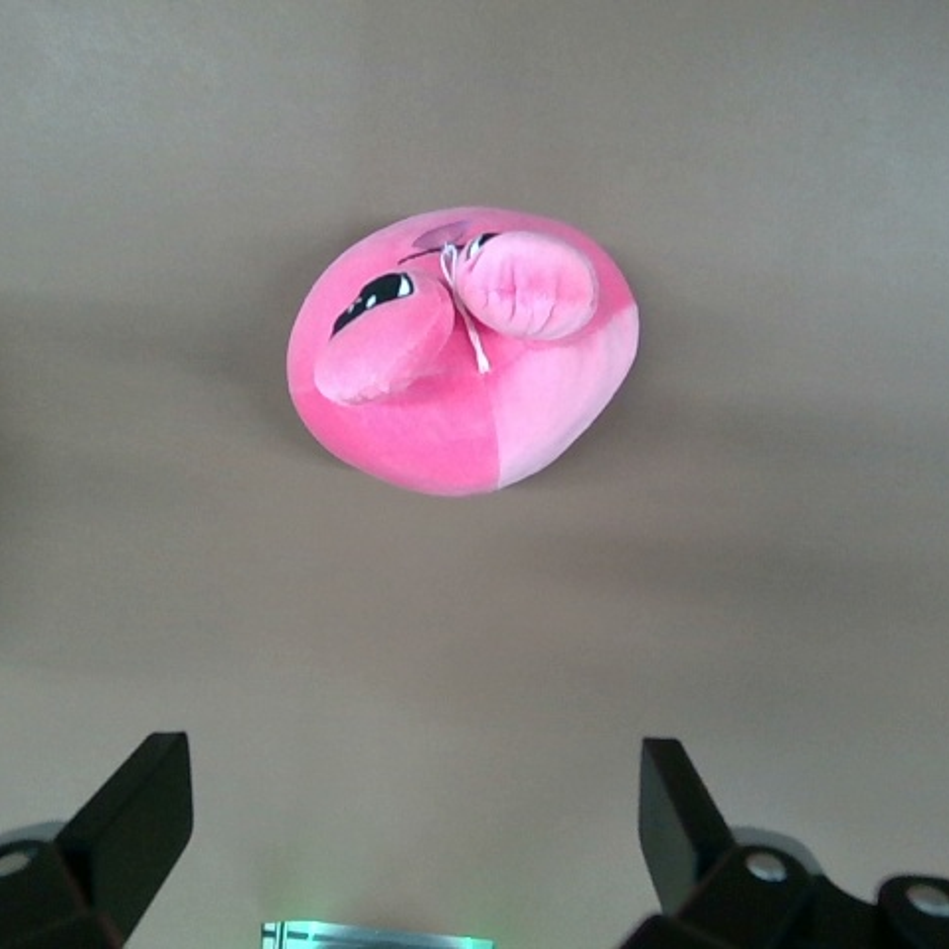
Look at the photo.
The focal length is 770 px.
distance camera to the toy near [463, 341]:
31.4 centimeters.
up/down move to align with the toy near [463, 341] (tool frame):
9.8 centimeters up.
